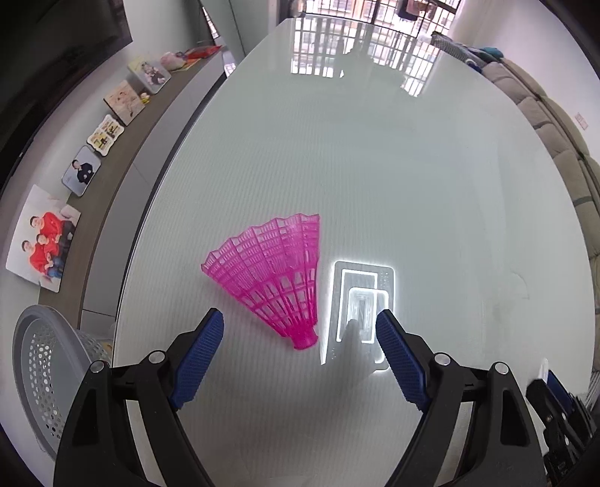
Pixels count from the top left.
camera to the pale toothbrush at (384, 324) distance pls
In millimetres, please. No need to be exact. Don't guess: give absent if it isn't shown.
absent
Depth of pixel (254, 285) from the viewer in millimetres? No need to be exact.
111 mm, roughly.
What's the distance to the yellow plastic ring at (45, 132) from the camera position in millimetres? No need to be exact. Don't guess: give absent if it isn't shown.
absent
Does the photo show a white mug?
No.
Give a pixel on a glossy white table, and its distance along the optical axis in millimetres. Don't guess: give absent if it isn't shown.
(375, 168), 180 mm
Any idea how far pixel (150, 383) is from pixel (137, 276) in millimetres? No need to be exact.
Best guess: 106 mm.
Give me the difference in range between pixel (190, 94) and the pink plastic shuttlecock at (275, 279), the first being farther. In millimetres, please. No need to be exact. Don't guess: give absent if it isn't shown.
About 750 mm further away.
